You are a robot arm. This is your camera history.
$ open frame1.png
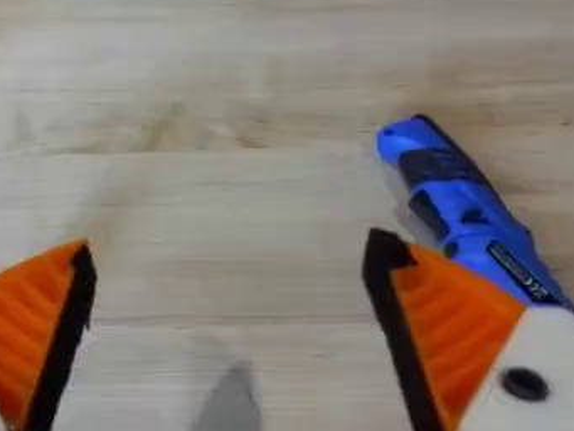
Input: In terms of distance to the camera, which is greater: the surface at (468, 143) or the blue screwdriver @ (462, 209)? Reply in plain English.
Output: The surface at (468, 143) is deeper.
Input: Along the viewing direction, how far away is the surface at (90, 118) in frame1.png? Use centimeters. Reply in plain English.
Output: Close to 49.3 centimetres.
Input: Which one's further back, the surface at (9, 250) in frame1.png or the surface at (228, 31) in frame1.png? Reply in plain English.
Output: My answer is the surface at (228, 31) in frame1.png.
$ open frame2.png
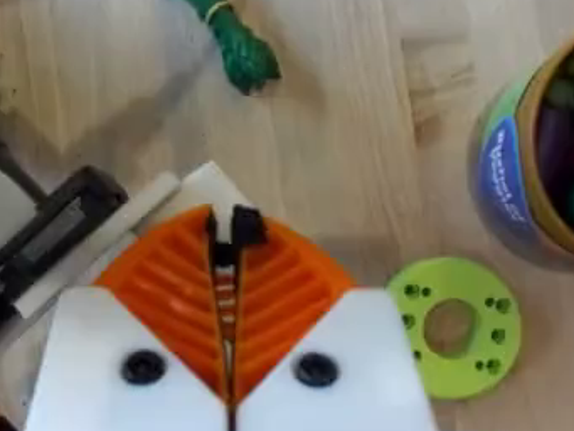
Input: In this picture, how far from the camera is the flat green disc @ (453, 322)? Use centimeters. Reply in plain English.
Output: It's roughly 41.8 centimetres from the lens.
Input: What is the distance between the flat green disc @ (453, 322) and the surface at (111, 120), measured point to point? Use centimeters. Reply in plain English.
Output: I get 26.2 centimetres.
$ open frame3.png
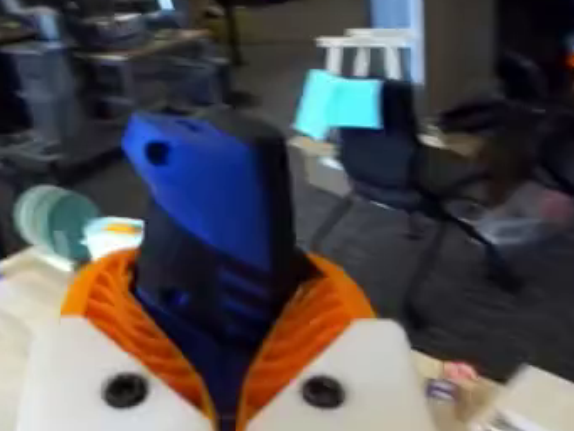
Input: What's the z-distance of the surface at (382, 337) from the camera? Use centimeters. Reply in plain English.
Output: Approximately 14.7 centimetres.
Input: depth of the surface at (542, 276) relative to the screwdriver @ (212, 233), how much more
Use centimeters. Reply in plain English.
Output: Looks like 240.4 centimetres.
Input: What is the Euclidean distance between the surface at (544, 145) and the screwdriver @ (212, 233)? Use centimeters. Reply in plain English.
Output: Close to 276.3 centimetres.
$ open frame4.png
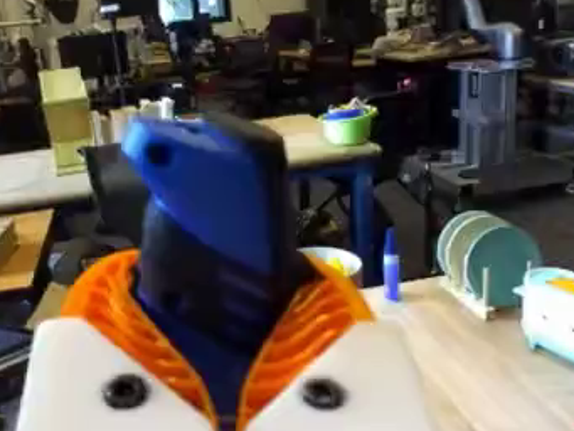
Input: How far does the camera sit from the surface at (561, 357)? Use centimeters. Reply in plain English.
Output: Roughly 82.1 centimetres from the viewpoint.
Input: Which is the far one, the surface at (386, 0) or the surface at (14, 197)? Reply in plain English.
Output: I'd go with the surface at (386, 0).
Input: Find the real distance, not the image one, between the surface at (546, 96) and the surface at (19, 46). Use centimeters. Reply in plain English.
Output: Close to 379.0 centimetres.
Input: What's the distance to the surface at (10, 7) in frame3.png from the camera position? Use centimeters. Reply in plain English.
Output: Roughly 354.3 centimetres.
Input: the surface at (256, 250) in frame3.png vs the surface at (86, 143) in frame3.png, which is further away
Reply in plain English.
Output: The surface at (86, 143) in frame3.png sits farther back.
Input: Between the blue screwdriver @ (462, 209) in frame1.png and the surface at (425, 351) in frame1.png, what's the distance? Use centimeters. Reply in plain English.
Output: Around 30.1 centimetres.
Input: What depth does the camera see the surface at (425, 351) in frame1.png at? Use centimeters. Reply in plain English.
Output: It's 13.6 centimetres away.
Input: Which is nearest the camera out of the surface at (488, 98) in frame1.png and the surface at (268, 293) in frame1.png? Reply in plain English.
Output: The surface at (268, 293) in frame1.png, it seems.
